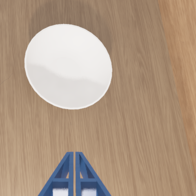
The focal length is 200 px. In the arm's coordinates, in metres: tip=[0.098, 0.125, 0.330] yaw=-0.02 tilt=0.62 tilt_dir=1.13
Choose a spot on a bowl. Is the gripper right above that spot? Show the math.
Bowl: at (68, 66)
Where the gripper would land, going straight down: (33, 149)
Error right in the image ≈ 0.065 m
Error up in the image ≈ 0.165 m
Image right, in the arm's axes = (cos(yaw), sin(yaw)) = (cos(-0.02), sin(-0.02)) = (1.000, -0.020)
Image up, in the arm's axes = (-sin(yaw), cos(yaw)) = (0.020, 1.000)
Move = error right * image right + error up * image up = 0.065 * (1.000, -0.020) + 0.165 * (0.020, 1.000) = (0.068, 0.164) m
Goal = tip + move = (0.098, 0.125) + (0.068, 0.164) = (0.166, 0.289) m
Length of the move = sqrt(0.068^2 + 0.164^2) = 0.178 m
Lined up (within 0.02 m)? 0.178 >= 0.02, so no
